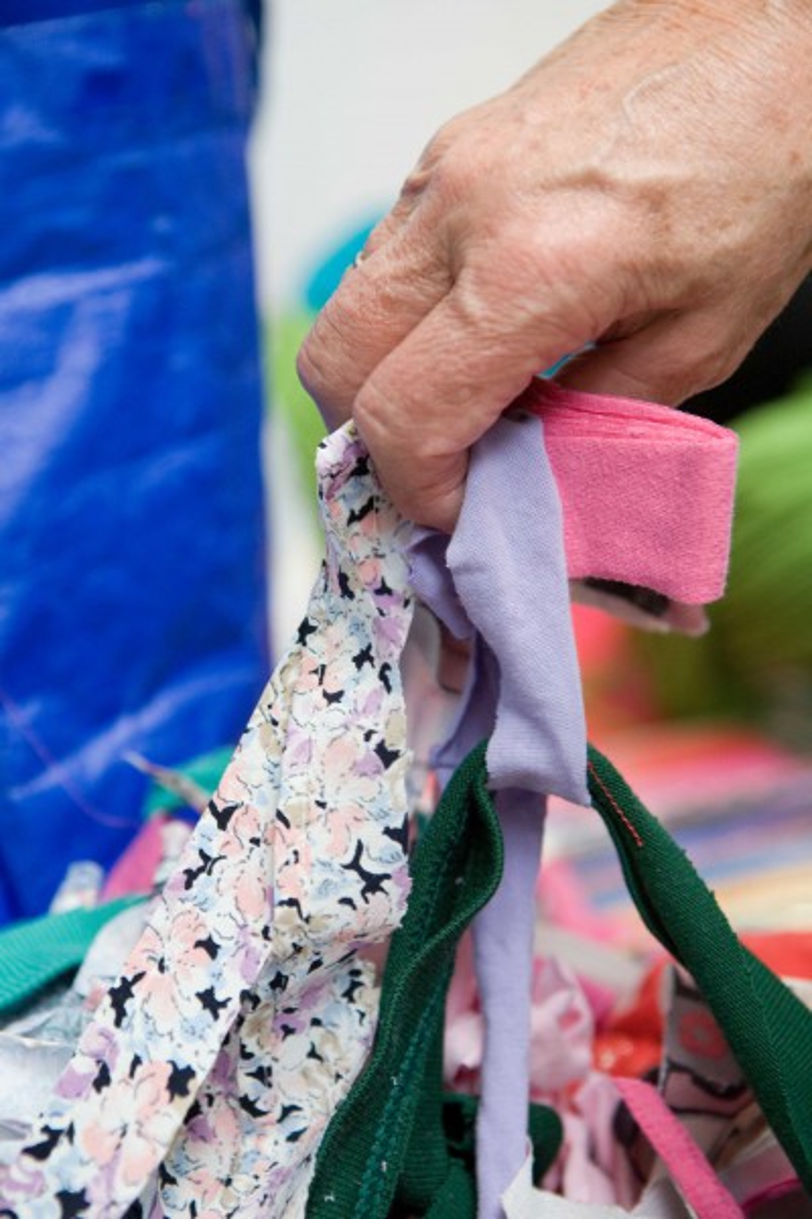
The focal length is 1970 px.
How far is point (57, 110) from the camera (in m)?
0.63
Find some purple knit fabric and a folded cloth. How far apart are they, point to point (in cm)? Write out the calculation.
Purple knit fabric: pixel (522, 734), depth ≈ 45.5 cm
Folded cloth: pixel (640, 490), depth ≈ 44.9 cm
Offset in the image plane ≈ 6.2 cm
Depth offset = 45.5 − 44.9 = 0.6 cm
Distance = √(offset in the image plane² + depth offset²) = √(6.2² + 0.6²) = 6.2 cm
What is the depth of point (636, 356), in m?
0.47
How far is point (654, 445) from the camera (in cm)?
44.2
